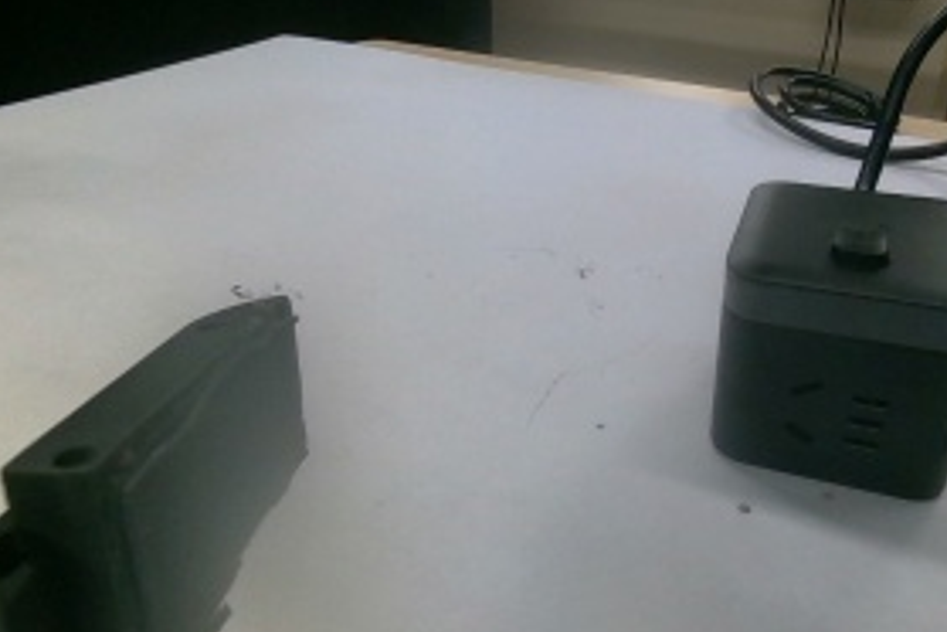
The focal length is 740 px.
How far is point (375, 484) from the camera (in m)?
0.193
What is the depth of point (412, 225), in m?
0.325
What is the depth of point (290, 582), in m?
0.167
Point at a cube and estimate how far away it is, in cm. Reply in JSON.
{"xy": [853, 338], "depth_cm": 16.5}
